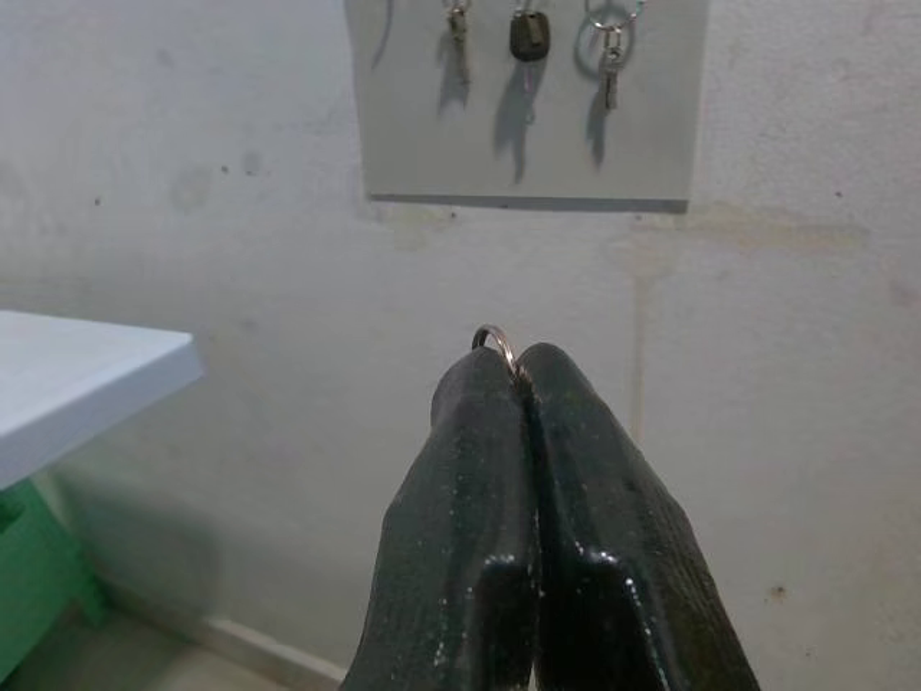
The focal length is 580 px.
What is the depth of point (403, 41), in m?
0.497
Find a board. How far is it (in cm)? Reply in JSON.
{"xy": [528, 143], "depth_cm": 48.5}
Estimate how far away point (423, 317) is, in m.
0.605
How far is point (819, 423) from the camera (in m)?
0.475
